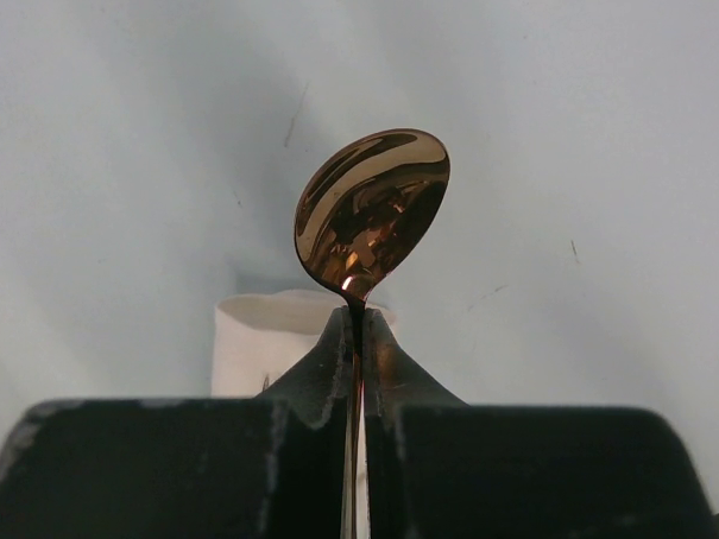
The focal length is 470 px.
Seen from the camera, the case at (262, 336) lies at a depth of twenty-two centimetres.
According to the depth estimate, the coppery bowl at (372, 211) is thirteen centimetres from the camera.
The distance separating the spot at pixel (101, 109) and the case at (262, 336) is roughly fifteen centimetres.
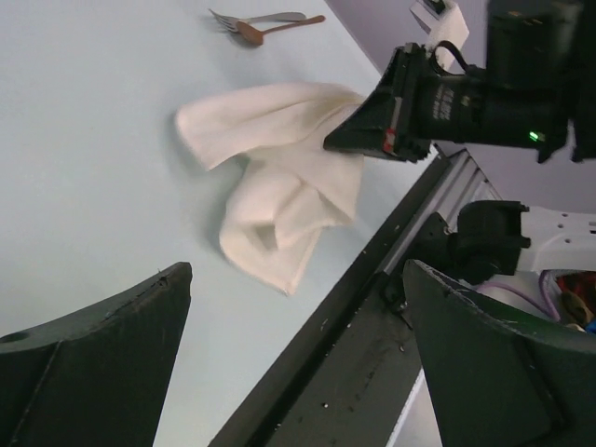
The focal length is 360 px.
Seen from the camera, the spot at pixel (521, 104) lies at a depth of twenty-seven centimetres.
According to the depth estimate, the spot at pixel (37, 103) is thirty-two centimetres from the camera.
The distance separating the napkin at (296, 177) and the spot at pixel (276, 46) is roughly twenty-six centimetres.
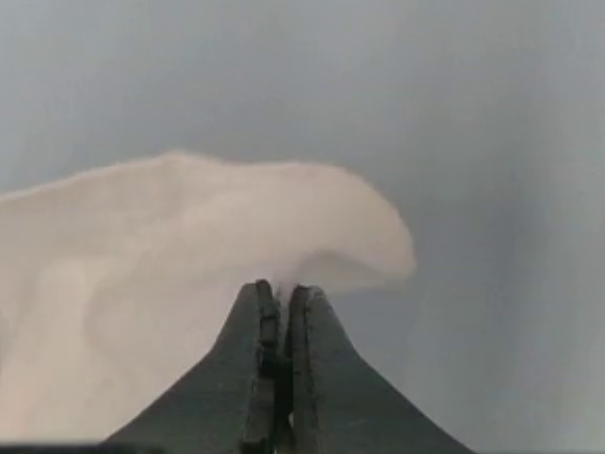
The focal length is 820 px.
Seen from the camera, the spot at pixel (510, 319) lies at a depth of forty centimetres.
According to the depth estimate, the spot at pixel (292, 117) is forty-eight centimetres from the camera.
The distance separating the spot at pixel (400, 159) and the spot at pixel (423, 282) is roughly seven centimetres.
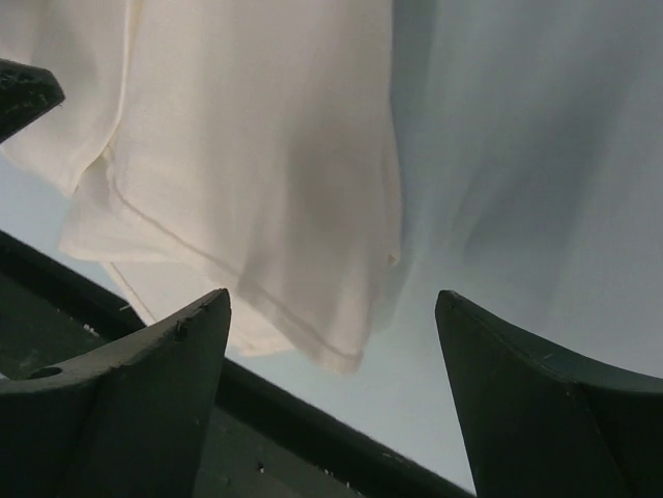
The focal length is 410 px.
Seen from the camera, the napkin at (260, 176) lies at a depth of seventeen centimetres.
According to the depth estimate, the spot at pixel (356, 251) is sixteen centimetres from the camera.
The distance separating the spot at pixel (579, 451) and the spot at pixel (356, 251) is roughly eleven centimetres.
